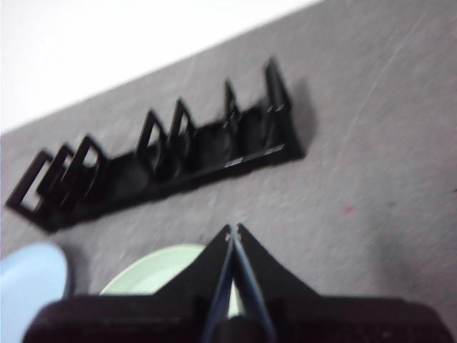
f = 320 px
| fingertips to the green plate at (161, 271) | 232 mm |
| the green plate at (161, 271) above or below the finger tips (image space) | below |
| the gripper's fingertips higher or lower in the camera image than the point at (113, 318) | higher |
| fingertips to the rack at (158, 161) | 333 mm |
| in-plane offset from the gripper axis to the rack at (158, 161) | left: 105 mm / down: 77 mm |
